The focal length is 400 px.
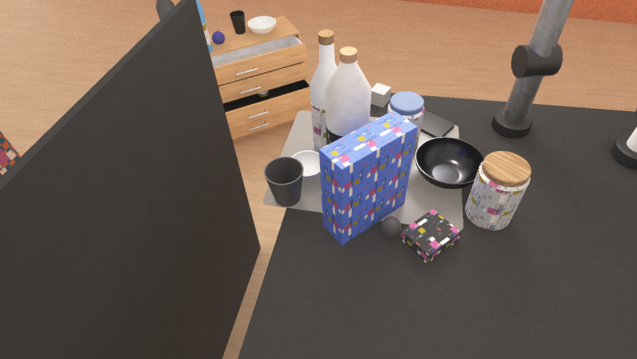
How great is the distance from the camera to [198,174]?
1187 mm

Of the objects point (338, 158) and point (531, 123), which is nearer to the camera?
point (338, 158)

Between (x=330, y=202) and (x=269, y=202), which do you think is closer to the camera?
(x=330, y=202)

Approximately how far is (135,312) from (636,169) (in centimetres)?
119.3

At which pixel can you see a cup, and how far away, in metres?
(284, 175), 0.872 metres

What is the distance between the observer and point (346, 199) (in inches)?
27.19

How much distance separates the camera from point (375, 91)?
3.496 ft

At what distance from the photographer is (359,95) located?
714 millimetres

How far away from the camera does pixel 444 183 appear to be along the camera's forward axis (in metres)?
0.820

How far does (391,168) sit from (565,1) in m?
0.462

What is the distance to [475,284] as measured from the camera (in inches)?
28.13

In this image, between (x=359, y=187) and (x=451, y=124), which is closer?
(x=359, y=187)

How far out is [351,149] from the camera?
66.0cm

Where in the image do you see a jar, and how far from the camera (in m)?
[498, 189], 0.709 m

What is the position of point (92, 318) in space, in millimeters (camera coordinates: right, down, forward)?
(-456, 279, 803)

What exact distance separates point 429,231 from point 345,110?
283mm

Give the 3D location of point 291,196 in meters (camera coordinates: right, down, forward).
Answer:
(-0.056, 0.036, 0.830)

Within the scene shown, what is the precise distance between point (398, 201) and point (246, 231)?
983mm

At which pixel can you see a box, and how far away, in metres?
[429,236], 0.756 metres

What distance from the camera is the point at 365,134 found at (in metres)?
0.685

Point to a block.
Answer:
[380, 95]
